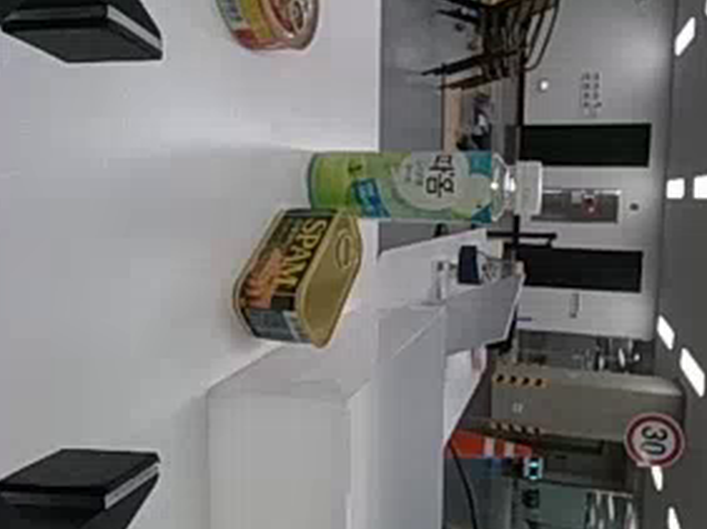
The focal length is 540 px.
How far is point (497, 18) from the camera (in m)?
3.616
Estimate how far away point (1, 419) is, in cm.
19.9
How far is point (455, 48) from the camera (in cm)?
463.2
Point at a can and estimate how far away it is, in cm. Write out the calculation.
Location: (302, 272)
Edges: (272, 339), (324, 211)
Size in pixels = √((324 - 272)² + (339 - 211)²) = 138 px
Actual size ≈ 9.3 cm
Distance = focal length · actual size / size in pixels = 540 · 9.3 / 138 = 36.4 cm
